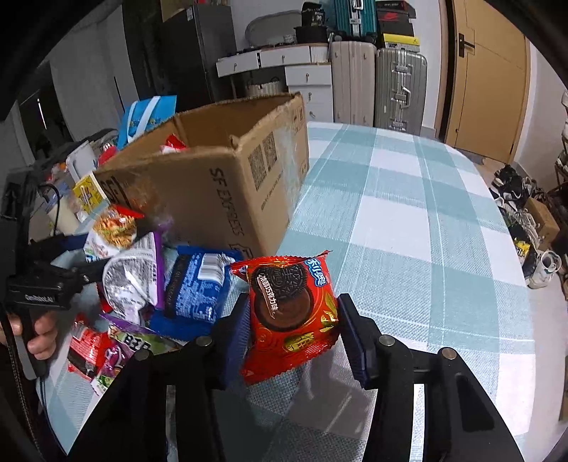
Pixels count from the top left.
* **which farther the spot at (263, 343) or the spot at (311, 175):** the spot at (311, 175)
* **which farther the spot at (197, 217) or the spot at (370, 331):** the spot at (197, 217)
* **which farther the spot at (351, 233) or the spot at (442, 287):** the spot at (351, 233)
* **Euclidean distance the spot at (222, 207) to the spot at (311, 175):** 17.1 centimetres
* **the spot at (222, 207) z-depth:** 12.9 centimetres
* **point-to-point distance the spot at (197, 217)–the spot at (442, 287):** 19.8 centimetres
